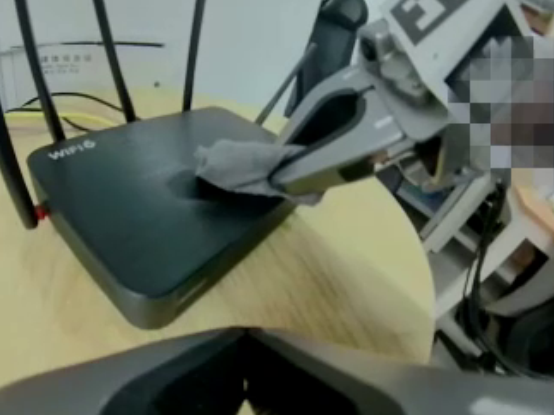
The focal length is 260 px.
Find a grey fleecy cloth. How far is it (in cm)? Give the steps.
Pixel: (234, 165)
Edges: (255, 194), (264, 143)
Span in pixels = sqrt((264 - 255)^2 + (194 - 143)^2) = 52 px
Real span ≈ 3.8 cm
Distance from the camera = focal length * real span / span in pixels = 260 * 3.8 / 52 = 19.0 cm
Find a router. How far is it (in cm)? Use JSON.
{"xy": [151, 232], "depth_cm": 14.6}
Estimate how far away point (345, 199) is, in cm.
30.7
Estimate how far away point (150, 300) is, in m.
0.117
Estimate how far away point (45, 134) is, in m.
0.264
